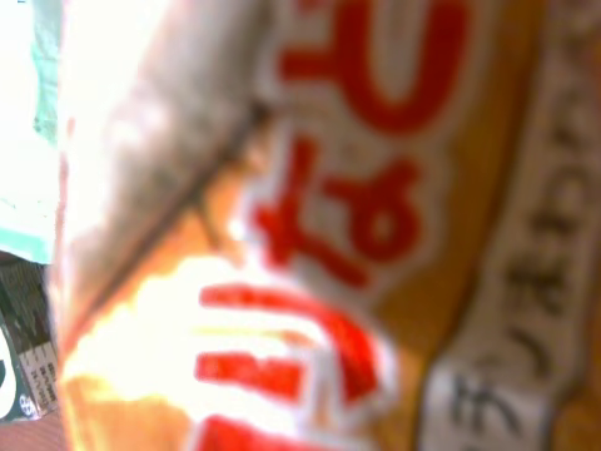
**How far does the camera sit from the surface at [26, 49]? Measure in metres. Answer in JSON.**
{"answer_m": 0.105}

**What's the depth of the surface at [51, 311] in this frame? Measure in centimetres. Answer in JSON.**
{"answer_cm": 16.5}

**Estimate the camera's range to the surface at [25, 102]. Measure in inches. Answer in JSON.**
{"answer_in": 4.3}

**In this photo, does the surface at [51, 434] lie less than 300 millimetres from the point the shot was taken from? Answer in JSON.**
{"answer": true}

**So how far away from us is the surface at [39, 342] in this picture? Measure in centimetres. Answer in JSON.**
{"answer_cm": 15.8}

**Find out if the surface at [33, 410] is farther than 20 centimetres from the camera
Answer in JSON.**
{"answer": false}

